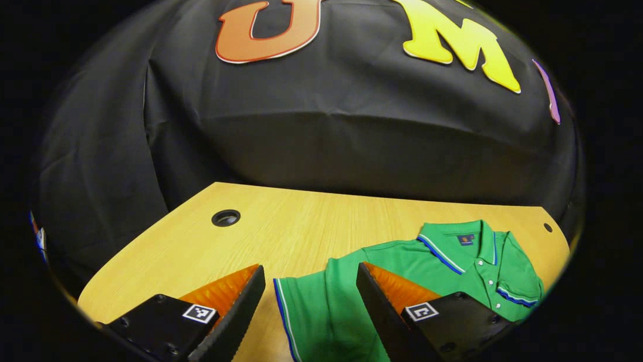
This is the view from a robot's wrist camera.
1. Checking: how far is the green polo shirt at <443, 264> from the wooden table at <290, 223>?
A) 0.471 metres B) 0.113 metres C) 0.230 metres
C)
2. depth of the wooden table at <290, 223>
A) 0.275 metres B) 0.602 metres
A)
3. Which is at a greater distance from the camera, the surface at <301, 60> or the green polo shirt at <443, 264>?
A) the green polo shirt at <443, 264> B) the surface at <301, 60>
B)
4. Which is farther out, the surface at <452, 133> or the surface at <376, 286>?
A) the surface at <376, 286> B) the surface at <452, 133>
B)
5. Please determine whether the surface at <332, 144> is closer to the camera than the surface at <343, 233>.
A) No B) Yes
A)
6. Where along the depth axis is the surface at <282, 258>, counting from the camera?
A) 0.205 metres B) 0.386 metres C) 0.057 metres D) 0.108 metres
A)
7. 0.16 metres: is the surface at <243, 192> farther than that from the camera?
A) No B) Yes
B)
